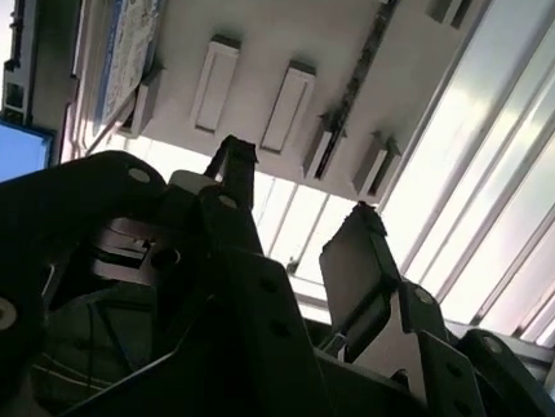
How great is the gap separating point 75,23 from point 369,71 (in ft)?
0.608

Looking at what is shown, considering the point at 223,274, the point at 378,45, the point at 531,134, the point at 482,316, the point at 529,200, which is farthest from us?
the point at 482,316

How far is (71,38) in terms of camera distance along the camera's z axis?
0.515 feet

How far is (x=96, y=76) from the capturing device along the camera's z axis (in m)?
0.185

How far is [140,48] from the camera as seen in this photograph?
0.252 metres

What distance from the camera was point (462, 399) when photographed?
86 millimetres

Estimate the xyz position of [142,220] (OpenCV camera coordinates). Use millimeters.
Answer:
(-28, 2, 104)

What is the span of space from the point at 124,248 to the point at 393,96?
247 mm

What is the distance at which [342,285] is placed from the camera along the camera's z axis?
14.2cm

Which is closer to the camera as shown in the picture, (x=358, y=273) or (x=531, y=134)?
(x=358, y=273)

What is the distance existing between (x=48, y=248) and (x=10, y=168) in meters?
0.112

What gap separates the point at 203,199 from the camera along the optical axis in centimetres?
11.0

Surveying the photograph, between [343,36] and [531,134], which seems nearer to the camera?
[343,36]

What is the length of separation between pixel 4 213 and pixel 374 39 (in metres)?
0.247

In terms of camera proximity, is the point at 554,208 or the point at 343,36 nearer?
the point at 343,36

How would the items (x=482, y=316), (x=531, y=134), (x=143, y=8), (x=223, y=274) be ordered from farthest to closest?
(x=482, y=316) → (x=531, y=134) → (x=143, y=8) → (x=223, y=274)

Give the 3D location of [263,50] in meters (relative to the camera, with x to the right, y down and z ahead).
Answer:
(-0.008, -0.091, 0.302)

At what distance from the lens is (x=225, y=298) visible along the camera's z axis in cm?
8.6

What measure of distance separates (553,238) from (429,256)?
8.9 centimetres

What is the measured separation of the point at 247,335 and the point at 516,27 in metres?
0.298

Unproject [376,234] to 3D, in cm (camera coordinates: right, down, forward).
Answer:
(2.8, 0.7, 14.4)

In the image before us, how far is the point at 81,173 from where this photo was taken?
9.7 cm

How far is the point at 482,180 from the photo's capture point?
35.3 centimetres
